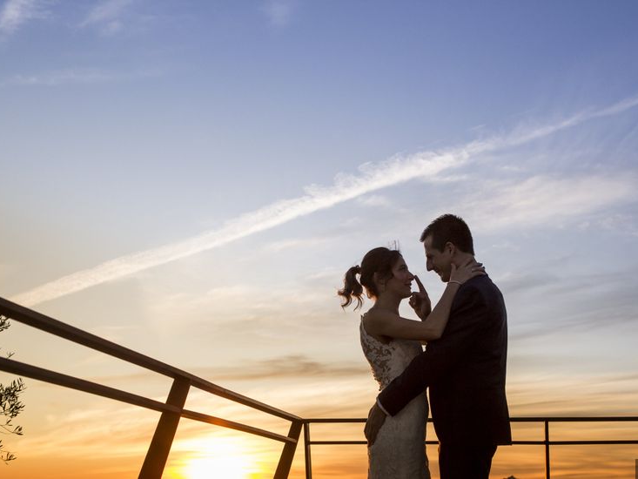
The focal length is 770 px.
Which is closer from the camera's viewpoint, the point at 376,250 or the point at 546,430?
the point at 376,250

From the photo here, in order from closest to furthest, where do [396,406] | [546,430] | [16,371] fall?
[16,371] < [396,406] < [546,430]

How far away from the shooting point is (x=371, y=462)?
4.25m

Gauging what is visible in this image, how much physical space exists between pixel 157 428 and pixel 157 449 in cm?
9

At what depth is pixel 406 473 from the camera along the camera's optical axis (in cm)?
415

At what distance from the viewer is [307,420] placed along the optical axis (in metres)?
7.14

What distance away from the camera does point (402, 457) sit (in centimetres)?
414

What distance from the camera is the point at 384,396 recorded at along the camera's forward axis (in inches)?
157

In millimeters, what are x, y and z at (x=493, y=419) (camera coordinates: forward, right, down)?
(3414, 776, 801)

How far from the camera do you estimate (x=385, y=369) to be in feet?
13.9

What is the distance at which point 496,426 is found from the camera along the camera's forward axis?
343cm

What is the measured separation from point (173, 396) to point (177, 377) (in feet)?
0.29

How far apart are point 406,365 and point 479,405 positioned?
2.74 ft

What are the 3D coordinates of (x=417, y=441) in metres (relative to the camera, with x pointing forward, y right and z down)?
(4.14, 0.53, 1.09)

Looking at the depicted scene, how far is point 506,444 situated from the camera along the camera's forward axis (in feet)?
11.2

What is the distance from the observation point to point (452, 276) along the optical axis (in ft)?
12.3

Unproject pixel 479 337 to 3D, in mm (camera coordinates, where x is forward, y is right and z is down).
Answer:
(3477, 727, 444)

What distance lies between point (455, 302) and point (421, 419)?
0.91 meters

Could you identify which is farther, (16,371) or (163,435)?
(163,435)

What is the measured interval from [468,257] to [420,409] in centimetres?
93

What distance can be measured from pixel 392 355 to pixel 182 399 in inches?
48.9

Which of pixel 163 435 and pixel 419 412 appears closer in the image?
pixel 163 435

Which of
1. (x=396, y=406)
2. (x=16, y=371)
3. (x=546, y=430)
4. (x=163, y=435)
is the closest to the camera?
(x=16, y=371)
